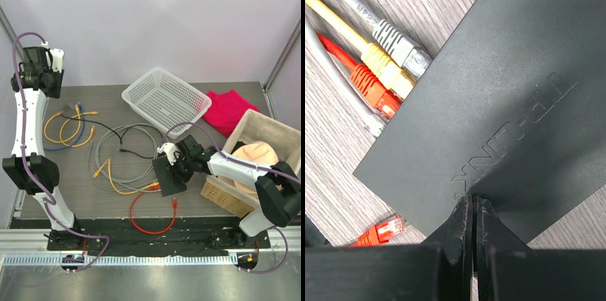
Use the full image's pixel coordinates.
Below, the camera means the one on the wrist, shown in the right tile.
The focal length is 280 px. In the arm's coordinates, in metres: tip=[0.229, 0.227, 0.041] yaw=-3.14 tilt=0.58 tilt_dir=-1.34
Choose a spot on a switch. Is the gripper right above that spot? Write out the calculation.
Switch: pixel (552, 100)
Where the gripper would land: (478, 201)
Error right in the image ~ 0.035 m
Error up in the image ~ 0.054 m
Image right, in the arm's axes = (cos(yaw), sin(yaw)) = (cos(-3.14), sin(-3.14)) = (-1.000, -0.002)
Image up, in the arm's axes = (-sin(yaw), cos(yaw)) = (0.002, -1.000)
Move = error right * image right + error up * image up = 0.035 * (-1.000, -0.002) + 0.054 * (0.002, -1.000) = (-0.035, -0.054) m
Target = tip + move = (0.229, 0.227) + (-0.035, -0.054) = (0.194, 0.173) m
Distance to move = sqrt((-0.035)**2 + (-0.054)**2) = 0.064 m
Lined up (within 0.02 m)? 0.064 >= 0.02, so no
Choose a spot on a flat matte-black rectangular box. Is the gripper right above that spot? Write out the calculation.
Flat matte-black rectangular box: pixel (538, 107)
Where the gripper would land: (478, 201)
Error right in the image ~ 0.029 m
Error up in the image ~ 0.051 m
Image right, in the arm's axes = (cos(yaw), sin(yaw)) = (cos(-3.14), sin(-3.14)) = (-1.000, -0.002)
Image up, in the arm's axes = (-sin(yaw), cos(yaw)) = (0.002, -1.000)
Move = error right * image right + error up * image up = 0.029 * (-1.000, -0.002) + 0.051 * (0.002, -1.000) = (-0.029, -0.051) m
Target = tip + move = (0.229, 0.227) + (-0.029, -0.051) = (0.200, 0.176) m
Distance to move = sqrt((-0.029)**2 + (-0.051)**2) = 0.059 m
Lined up (within 0.02 m)? 0.059 >= 0.02, so no
